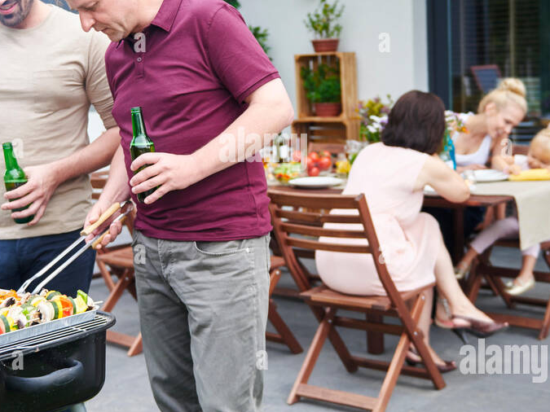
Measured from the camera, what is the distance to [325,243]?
155 inches

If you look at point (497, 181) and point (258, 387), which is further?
point (497, 181)

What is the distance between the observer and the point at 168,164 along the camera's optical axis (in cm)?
207

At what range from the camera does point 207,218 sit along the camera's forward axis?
2.22 m

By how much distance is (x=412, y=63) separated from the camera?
787cm

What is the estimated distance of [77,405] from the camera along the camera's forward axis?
2339mm

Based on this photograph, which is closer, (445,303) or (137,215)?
(137,215)

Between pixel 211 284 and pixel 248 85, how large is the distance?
490 mm

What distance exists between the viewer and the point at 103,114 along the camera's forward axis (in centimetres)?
279

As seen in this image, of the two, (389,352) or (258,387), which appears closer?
(258,387)

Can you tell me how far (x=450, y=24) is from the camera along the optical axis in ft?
26.2

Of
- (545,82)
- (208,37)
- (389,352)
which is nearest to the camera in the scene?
(208,37)

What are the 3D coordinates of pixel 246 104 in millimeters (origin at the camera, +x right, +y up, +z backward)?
(-70, 250, -2250)

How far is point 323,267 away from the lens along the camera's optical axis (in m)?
4.04

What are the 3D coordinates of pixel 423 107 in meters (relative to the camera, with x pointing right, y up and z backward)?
(0.65, 0.43, -3.99)

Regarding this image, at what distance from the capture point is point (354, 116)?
26.9 ft

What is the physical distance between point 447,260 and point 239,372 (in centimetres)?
245

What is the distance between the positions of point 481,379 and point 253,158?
237 centimetres

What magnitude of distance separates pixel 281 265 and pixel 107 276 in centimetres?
135

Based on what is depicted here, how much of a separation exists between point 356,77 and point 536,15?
5.39 feet

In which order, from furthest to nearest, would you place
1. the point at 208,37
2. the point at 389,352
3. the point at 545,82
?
the point at 545,82 > the point at 389,352 > the point at 208,37

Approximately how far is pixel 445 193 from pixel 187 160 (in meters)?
2.16

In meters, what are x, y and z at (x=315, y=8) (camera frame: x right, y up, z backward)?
(0.38, 1.83, -8.48)
